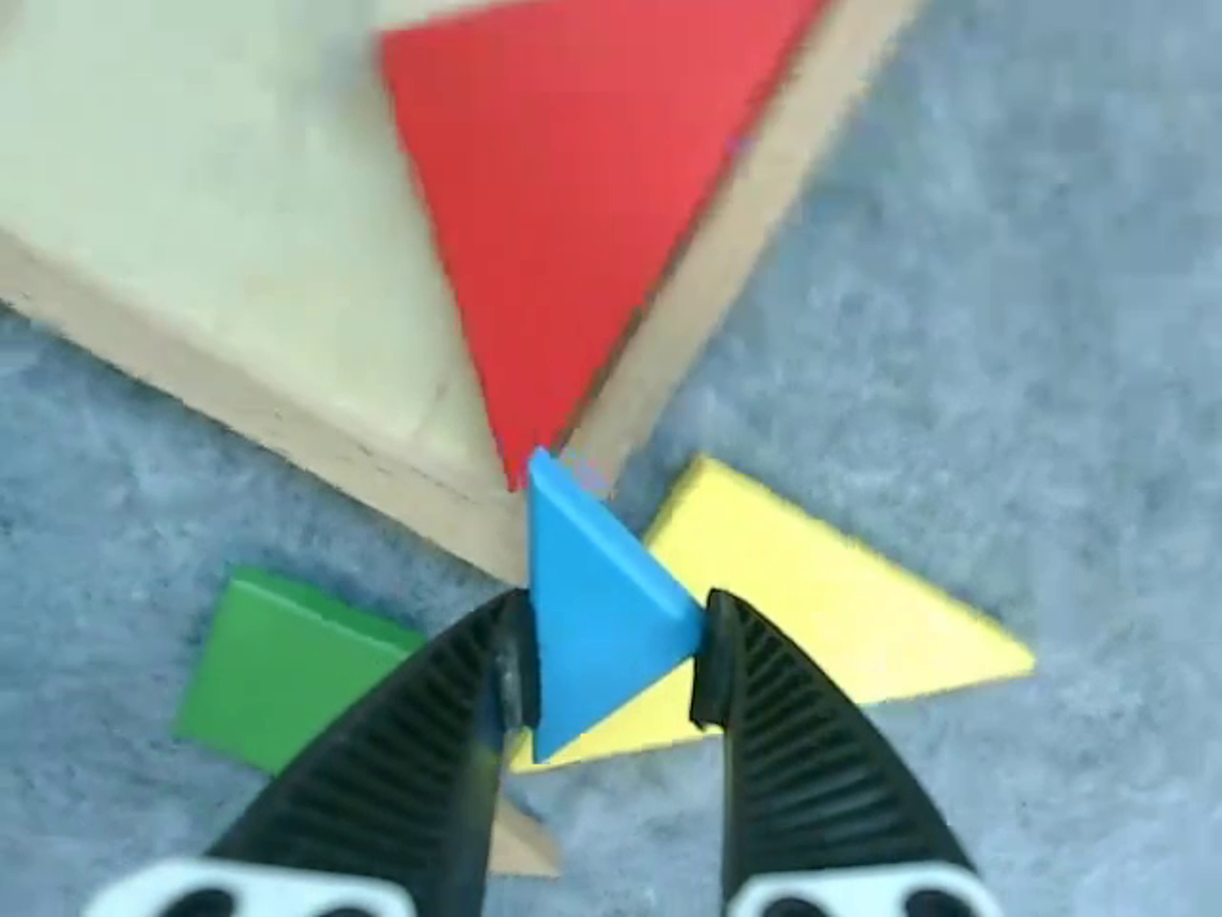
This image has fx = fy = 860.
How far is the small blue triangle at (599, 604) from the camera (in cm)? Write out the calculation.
Physical span ≈ 2.2 cm
Edges: (532, 605), (696, 603)
Span in pixels = sqrt((696 - 532)^2 + (605 - 603)^2) = 164 px
Distance = focal length * physical span / span in pixels = 860 * 2.2 / 164 = 11.5 cm
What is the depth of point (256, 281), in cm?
13.2
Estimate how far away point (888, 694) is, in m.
0.146
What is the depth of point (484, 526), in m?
0.141
